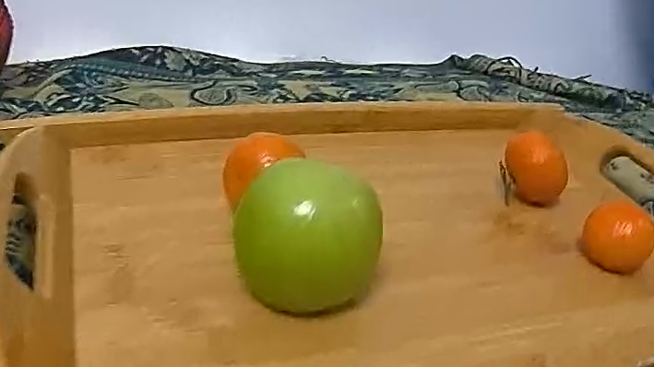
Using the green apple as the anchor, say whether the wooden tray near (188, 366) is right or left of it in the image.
Left.
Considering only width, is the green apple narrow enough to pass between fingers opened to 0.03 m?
No.
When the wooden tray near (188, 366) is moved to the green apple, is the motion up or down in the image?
Up.
